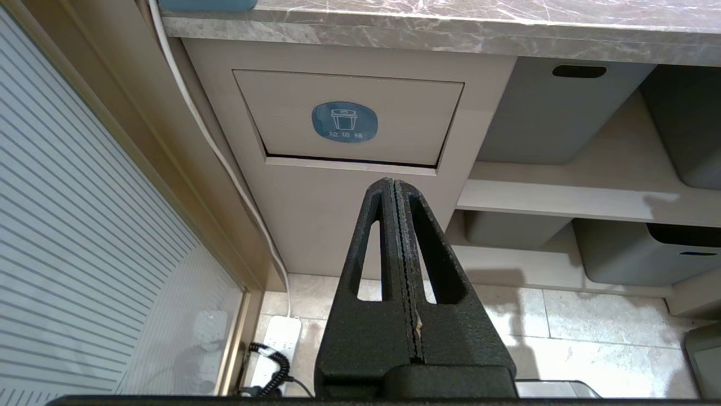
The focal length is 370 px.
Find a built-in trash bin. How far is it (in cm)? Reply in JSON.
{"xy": [642, 254], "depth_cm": 88.1}
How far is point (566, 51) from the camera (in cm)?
38.1
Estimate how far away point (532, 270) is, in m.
1.120
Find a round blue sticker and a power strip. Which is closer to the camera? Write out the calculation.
Round blue sticker: at (344, 120), depth ≈ 56.0 cm
Power strip: at (284, 326), depth ≈ 104.6 cm
Comparison: 56.0 < 104.6
Closer: round blue sticker
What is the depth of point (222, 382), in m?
0.913
